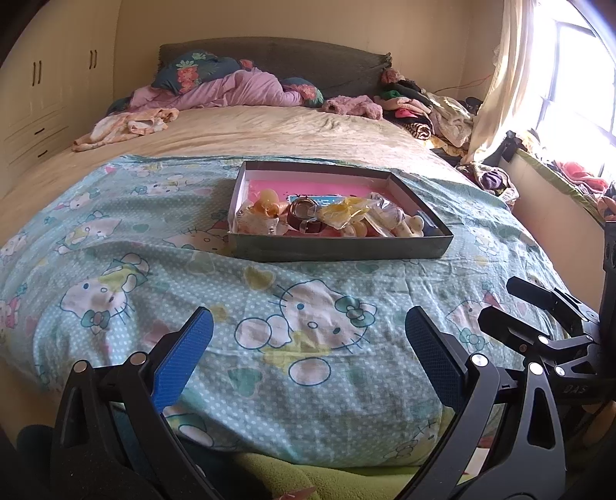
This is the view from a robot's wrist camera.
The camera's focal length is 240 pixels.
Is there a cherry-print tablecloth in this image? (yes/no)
No

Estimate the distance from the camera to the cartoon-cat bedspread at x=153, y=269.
About 22.3 cm

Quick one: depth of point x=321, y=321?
About 22.1 cm

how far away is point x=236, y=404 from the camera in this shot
About 15.1 cm

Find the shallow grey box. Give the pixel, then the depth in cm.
x=339, y=250, 27.1 cm

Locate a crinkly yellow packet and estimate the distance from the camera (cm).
x=342, y=212, 27.6 cm

